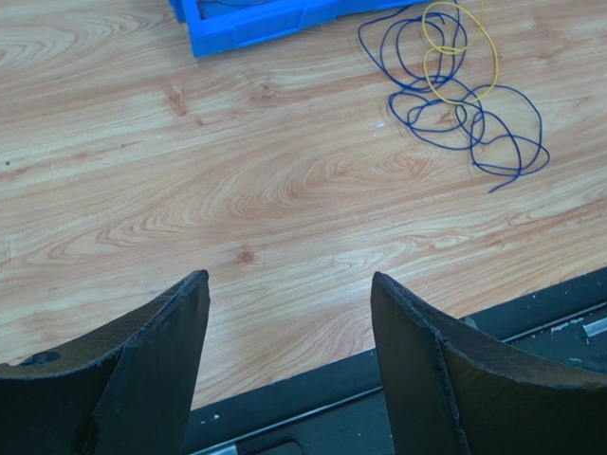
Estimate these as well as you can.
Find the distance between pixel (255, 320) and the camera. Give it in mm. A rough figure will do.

Around 373 mm

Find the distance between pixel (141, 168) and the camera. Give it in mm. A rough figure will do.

Around 386 mm

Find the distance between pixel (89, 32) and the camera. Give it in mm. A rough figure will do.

Around 406 mm

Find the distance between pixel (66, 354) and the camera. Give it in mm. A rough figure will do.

Around 74 mm

